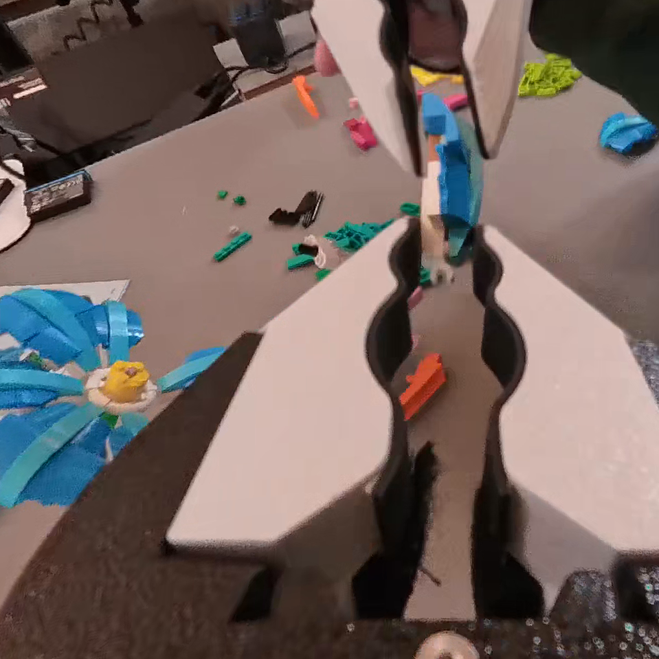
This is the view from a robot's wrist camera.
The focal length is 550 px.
As far as I can tell, the surface at <66, 459> is 237 mm from the camera.
The built blue flower seen at <66, 381> sits 264 mm from the camera.
Checking the surface at <477, 350> against the surface at <247, 297>, the one with less depth is the surface at <477, 350>.
The surface at <570, 402> appears at a camera distance of 77 mm.
Depth-wise, the surface at <227, 247> exceeds the surface at <647, 620> by 387 mm.
The estimated distance from the surface at <247, 297> to the built blue flower seen at <66, 381> is 159 mm.
The camera sees the surface at <393, 464> at a depth of 74 mm.
